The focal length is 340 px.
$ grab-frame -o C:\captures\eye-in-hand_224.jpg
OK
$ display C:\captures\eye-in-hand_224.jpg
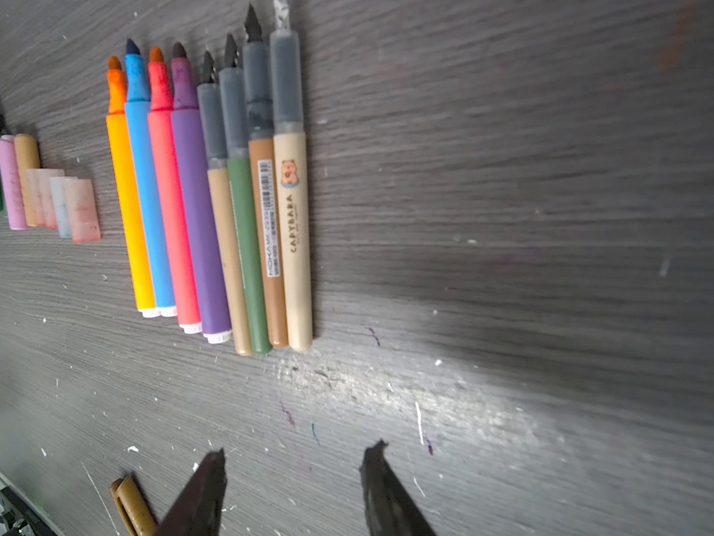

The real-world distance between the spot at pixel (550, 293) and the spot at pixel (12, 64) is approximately 32.9 centimeters.
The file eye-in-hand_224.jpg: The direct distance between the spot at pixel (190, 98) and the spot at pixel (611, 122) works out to 13.9 centimeters.
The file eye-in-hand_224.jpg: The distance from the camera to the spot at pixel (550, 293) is 10.9 centimeters.
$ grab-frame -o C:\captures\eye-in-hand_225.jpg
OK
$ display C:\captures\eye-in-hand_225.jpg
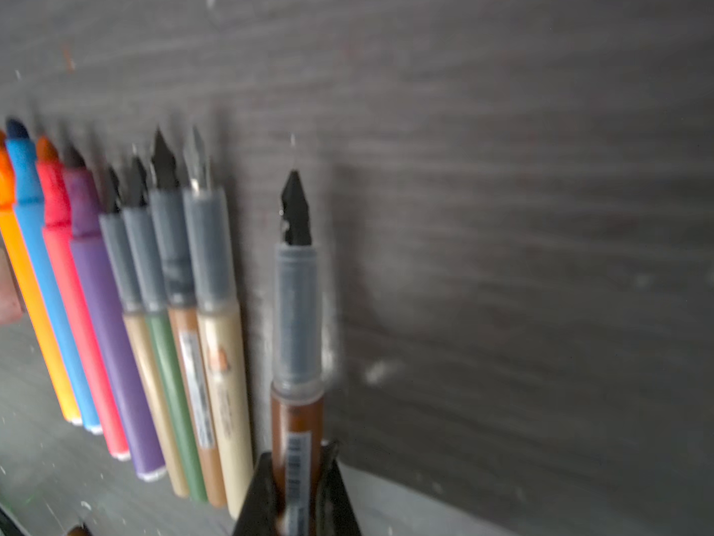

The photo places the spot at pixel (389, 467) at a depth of 9.3 centimeters.
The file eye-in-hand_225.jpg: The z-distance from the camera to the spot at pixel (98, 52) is 8.3 centimeters.
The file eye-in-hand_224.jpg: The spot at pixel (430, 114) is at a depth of 11.1 centimeters.
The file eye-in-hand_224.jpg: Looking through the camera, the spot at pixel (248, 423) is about 17.1 centimeters away.
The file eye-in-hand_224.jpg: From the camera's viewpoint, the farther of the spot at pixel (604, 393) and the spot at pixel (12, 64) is the spot at pixel (12, 64).
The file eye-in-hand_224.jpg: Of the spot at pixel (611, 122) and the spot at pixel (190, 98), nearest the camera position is the spot at pixel (611, 122).
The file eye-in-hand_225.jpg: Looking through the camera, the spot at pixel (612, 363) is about 6.7 centimeters away.
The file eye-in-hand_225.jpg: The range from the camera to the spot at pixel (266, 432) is 10.8 centimeters.
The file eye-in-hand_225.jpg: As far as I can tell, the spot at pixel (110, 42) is 8.1 centimeters from the camera.
